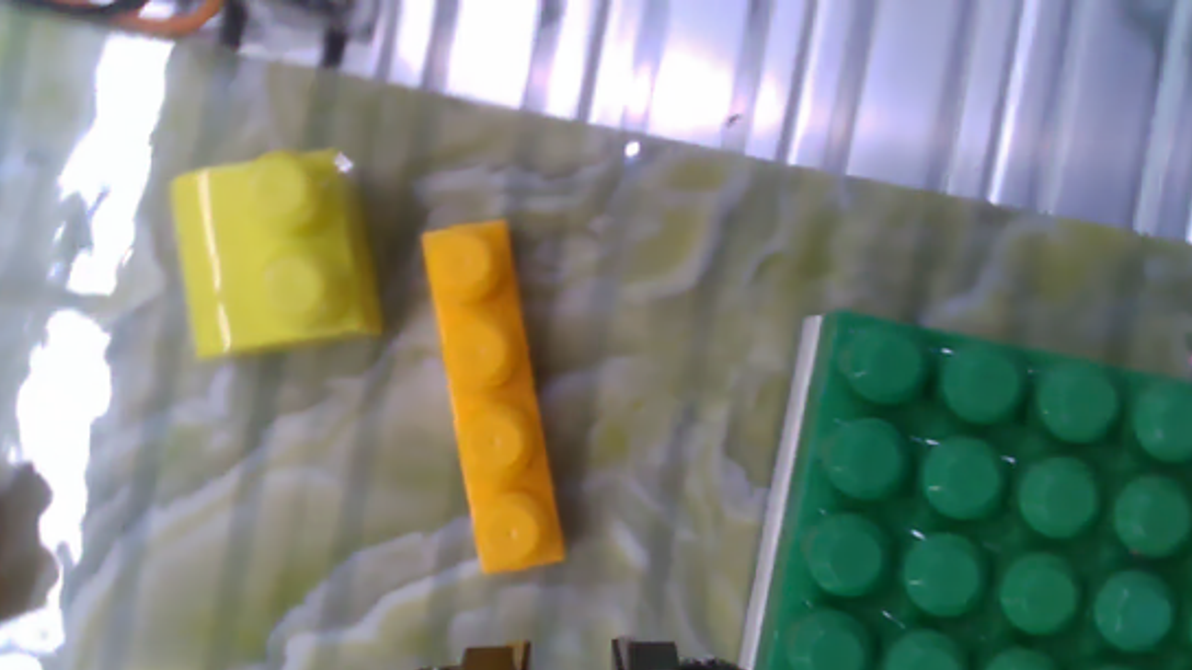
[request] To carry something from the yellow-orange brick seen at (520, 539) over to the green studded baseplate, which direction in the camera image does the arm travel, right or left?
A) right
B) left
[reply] A
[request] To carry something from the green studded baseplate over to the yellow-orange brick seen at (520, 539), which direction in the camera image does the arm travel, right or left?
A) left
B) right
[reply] A
